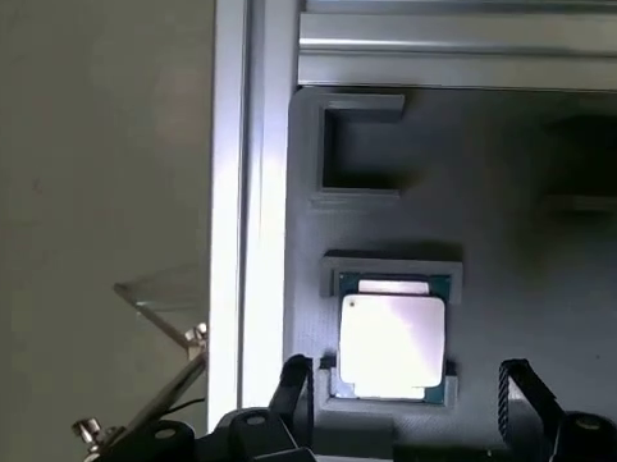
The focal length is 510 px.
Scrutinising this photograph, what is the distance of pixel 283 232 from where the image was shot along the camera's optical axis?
21.6 cm

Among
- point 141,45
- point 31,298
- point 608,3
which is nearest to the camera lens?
point 608,3

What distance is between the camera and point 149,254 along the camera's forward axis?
3.404ft

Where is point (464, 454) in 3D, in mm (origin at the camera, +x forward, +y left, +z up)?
(212, -66, -95)

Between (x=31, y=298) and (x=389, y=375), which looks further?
(x=31, y=298)

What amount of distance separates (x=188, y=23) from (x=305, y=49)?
882 millimetres

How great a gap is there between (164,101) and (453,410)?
0.941 m

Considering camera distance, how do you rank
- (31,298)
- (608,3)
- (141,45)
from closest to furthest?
(608,3), (141,45), (31,298)

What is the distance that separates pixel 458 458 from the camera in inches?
8.23

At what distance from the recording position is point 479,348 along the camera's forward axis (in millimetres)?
209

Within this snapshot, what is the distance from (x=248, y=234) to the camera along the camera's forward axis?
0.728 feet

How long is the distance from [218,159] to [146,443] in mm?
142

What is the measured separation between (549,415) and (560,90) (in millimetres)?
148

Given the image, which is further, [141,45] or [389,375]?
[141,45]

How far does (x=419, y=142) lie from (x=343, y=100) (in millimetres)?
48

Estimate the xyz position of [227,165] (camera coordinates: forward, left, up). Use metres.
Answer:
(0.218, 0.035, 0.028)

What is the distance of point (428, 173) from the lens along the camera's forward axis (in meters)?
0.204

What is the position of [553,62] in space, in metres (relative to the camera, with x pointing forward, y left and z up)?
(0.201, -0.102, 0.070)

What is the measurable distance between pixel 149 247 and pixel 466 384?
91.2 cm

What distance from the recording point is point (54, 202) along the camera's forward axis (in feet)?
3.465

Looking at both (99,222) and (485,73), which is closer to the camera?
(485,73)

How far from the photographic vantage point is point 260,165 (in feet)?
0.719

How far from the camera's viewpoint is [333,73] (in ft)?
0.693
